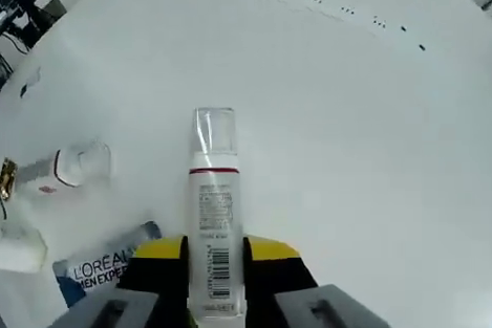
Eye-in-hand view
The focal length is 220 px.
Input: If this image were split down the middle into two tiles, which tile would lack the sachet at (105, 268), right or left?
Output: Right
Input: Suppose the sachet at (105, 268) is moved to where the slim bottle at (212, 209) now sits. Which way does it go in the image, left or right?
Output: Right
